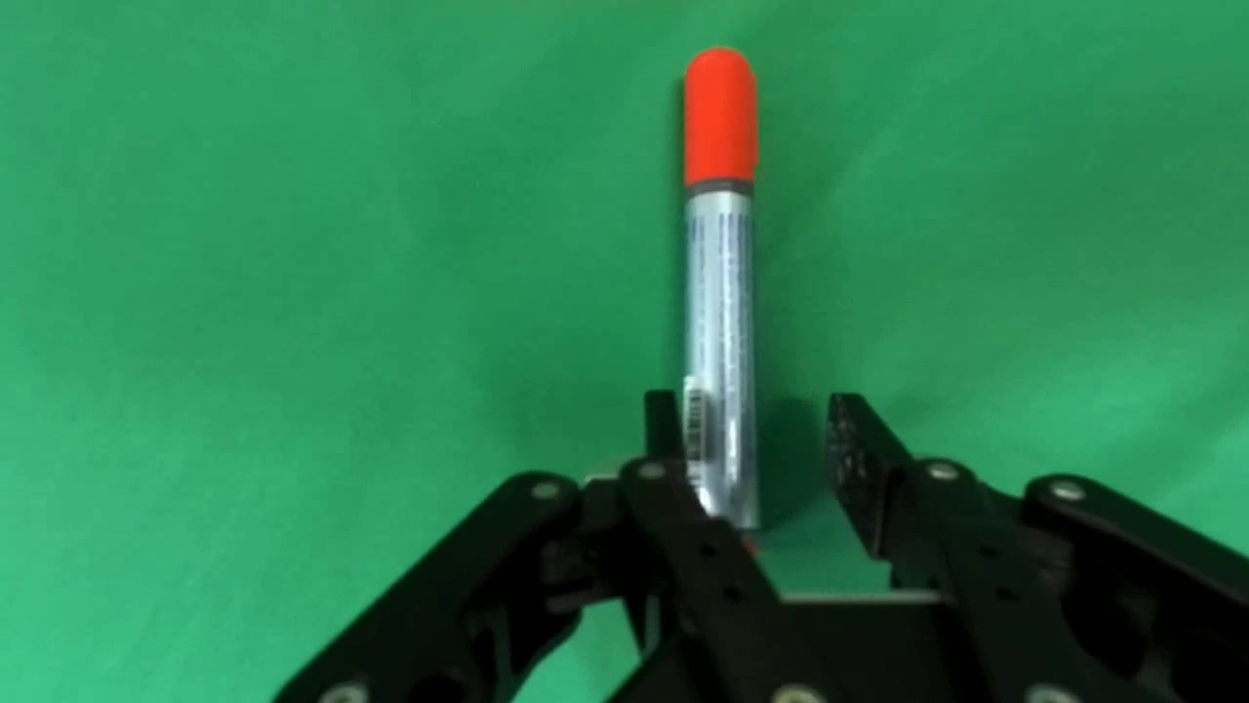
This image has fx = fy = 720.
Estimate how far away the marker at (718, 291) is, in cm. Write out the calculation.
True size ≈ 1.7 cm
Endpoints: (686, 291), (753, 291)
Size in pixels = 753 − 686 = 67 px
Depth = focal length × true size / size in pixels = 720 × 1.7 / 67 = 18.3 cm
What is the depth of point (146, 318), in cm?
21.4
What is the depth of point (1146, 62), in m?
0.186
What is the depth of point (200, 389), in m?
0.209
